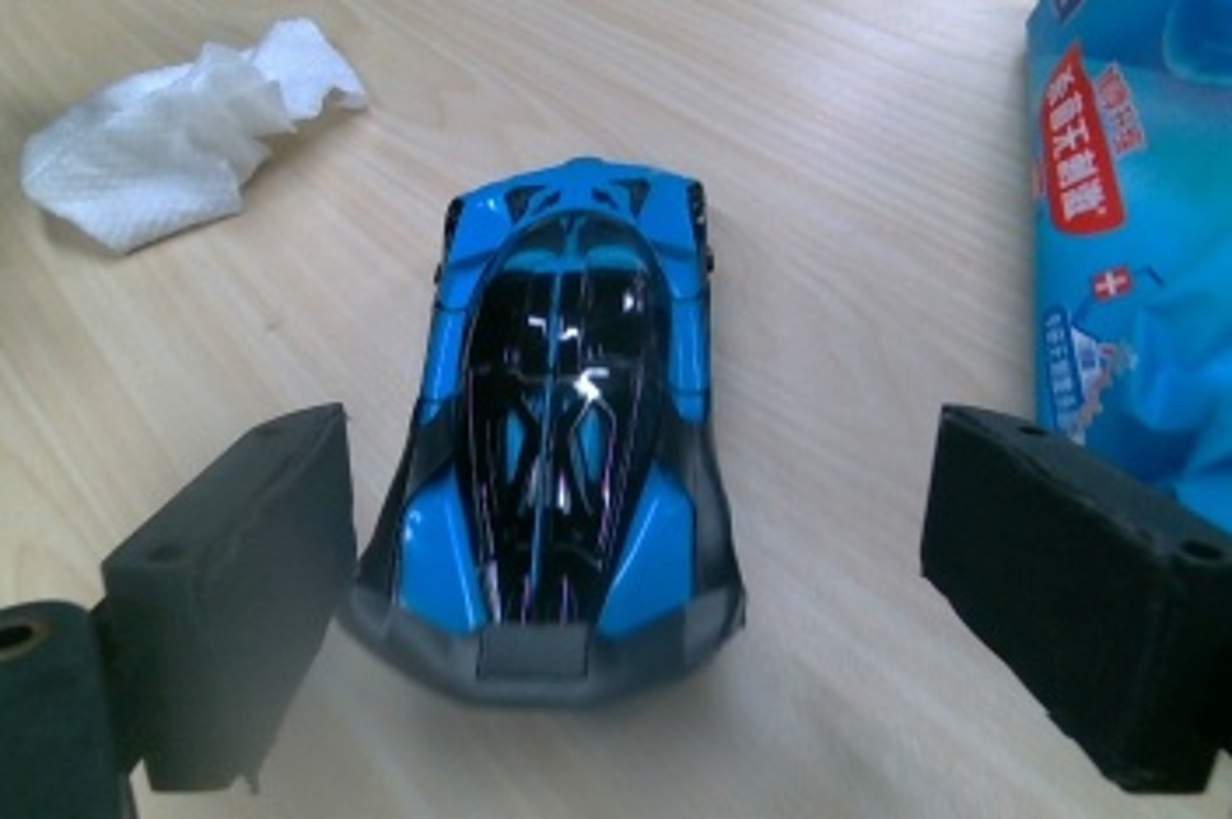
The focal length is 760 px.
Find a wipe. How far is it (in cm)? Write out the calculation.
Location: (138, 166)
Opposite edges: (38, 204), (356, 74)
Apparent span = sqrt((356 - 38)^2 + (204 - 74)^2) = 344 px
Real span ≈ 11.2 cm
Depth = focal length * real span / apparent span = 760 * 11.2 / 344 = 24.7 cm
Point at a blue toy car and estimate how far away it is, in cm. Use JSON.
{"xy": [551, 586], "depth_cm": 12.7}
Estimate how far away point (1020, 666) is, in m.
0.08
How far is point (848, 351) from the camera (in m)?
0.18
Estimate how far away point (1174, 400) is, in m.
0.13
